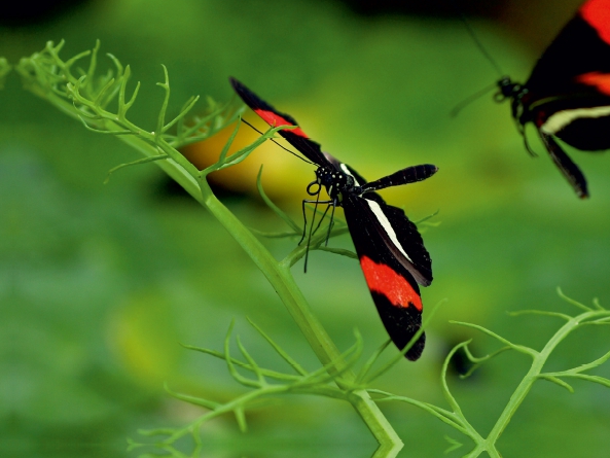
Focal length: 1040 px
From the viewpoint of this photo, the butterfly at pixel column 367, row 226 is 0.204 m away.
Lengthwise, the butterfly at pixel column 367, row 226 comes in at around 0.064 m.
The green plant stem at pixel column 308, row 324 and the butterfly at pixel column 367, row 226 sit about 0.025 m from each other.
